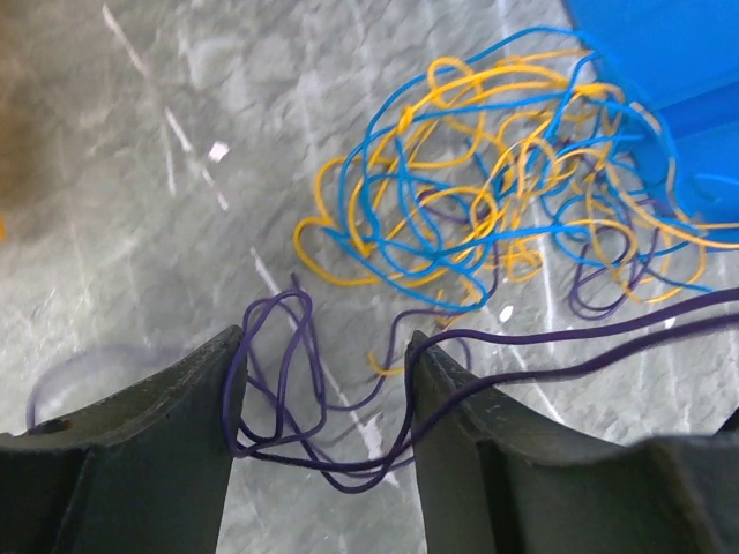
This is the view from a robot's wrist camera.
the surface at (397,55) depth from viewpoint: 213 millimetres.
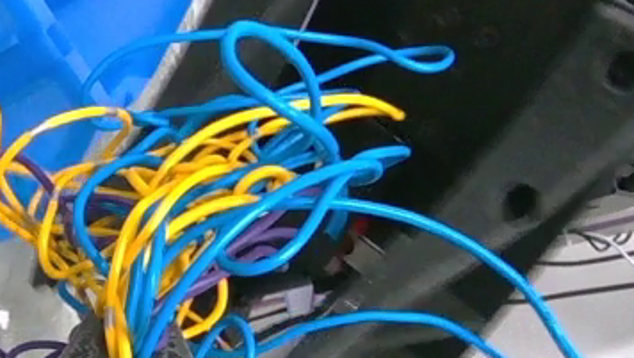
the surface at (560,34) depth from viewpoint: 167 millimetres.
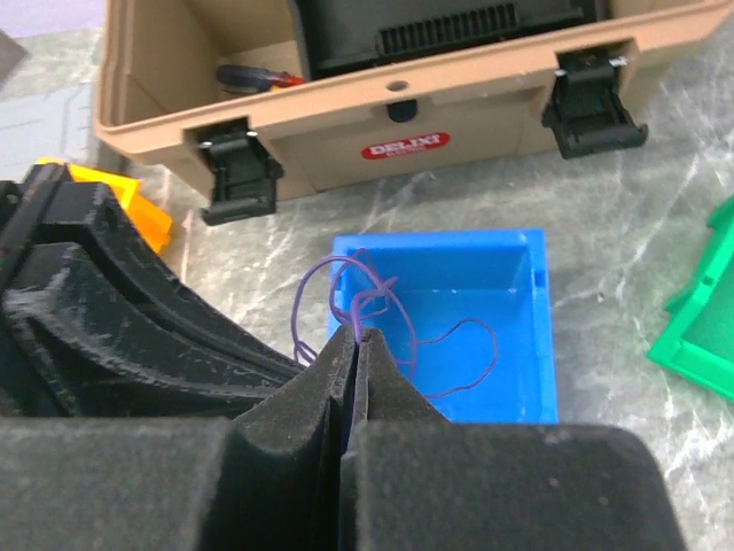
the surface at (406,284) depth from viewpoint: 442 millimetres.
